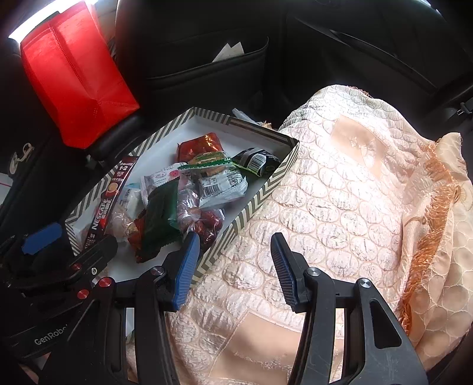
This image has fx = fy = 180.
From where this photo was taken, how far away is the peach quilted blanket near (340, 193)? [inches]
8.5 in
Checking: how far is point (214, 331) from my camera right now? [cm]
13.8 cm
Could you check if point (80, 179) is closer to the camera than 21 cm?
nope
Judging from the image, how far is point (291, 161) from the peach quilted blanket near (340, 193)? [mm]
81 mm
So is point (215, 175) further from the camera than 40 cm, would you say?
nope
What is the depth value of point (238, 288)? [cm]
16.2 cm
